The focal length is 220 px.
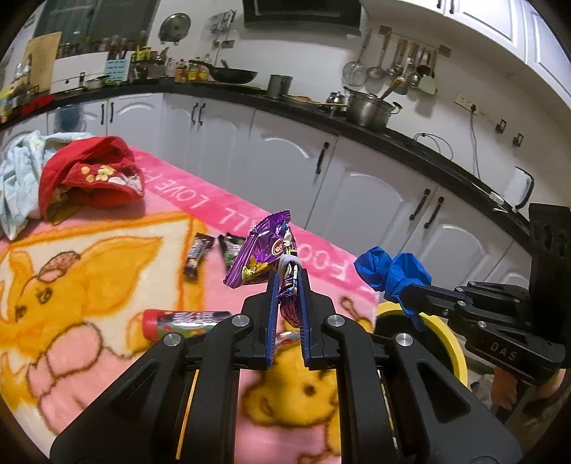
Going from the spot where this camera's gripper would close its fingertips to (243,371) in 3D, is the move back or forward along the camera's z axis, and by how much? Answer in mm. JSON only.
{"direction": "forward", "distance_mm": 46}

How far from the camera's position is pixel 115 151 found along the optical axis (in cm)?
29.6

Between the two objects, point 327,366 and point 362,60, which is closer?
point 327,366

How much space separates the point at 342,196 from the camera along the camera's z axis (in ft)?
2.627

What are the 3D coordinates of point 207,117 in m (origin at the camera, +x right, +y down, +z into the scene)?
(-0.410, -0.575, 1.011)

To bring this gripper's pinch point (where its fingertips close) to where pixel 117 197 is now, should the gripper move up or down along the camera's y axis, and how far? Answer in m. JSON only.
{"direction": "up", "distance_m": 0.082}

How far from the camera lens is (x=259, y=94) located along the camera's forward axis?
1.069 meters

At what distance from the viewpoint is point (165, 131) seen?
124.9cm

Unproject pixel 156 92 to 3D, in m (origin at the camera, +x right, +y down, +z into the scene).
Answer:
(-0.857, -0.890, 1.075)

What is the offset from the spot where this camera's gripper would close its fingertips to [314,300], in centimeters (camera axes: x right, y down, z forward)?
(1.3, -0.2, -3.8)

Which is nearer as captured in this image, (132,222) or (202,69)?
(132,222)

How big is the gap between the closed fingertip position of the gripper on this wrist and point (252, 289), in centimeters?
14.7

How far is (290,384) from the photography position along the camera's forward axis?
0.573 feet

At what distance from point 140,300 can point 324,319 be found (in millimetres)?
222

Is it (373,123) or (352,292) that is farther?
(373,123)

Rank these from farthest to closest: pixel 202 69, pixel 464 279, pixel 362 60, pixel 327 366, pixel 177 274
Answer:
pixel 202 69
pixel 362 60
pixel 464 279
pixel 177 274
pixel 327 366

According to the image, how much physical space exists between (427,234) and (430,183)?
0.183 meters

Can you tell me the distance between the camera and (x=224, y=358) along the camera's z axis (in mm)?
59

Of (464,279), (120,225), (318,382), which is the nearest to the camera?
(318,382)

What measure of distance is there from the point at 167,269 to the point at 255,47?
1716 mm

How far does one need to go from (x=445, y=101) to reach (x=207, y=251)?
131.9 cm

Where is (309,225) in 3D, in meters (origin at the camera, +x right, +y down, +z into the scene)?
(0.103, -0.006, 0.932)

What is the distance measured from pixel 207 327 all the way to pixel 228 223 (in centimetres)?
20.9

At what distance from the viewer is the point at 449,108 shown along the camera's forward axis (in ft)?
2.666

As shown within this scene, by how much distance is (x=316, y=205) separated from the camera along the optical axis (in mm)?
875

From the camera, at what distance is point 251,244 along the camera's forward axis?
14.1 centimetres

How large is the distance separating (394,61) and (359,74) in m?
0.238
